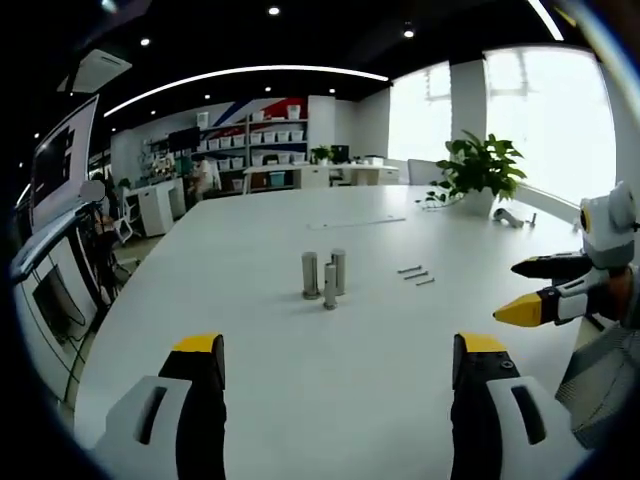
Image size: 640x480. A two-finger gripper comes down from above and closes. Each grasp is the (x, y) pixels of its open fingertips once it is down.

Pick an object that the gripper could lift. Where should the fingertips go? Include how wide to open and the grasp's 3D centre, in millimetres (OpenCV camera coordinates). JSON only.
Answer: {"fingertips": [[315, 286], [344, 287]], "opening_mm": 35, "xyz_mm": [-4, 52, 259]}

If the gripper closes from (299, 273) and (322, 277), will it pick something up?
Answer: Yes

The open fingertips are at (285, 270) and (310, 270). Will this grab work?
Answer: No

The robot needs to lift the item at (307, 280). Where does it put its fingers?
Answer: [[297, 274], [322, 274]]

